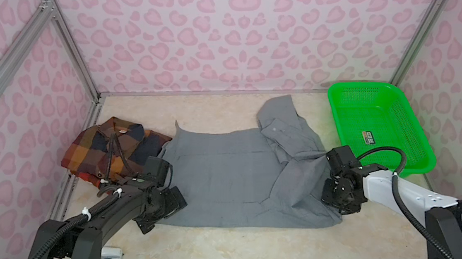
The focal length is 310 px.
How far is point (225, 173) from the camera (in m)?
0.998
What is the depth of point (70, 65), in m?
1.100
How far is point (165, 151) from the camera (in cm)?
95.7
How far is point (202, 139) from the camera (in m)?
1.084
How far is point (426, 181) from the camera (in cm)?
102.9
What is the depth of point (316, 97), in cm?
122.4
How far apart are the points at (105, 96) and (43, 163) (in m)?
0.379
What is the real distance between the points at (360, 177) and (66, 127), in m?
0.949
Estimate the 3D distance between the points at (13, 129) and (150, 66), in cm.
49.4
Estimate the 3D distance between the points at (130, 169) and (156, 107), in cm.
39.6
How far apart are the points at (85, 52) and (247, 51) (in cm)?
58.2
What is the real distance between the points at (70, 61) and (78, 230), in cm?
79.9
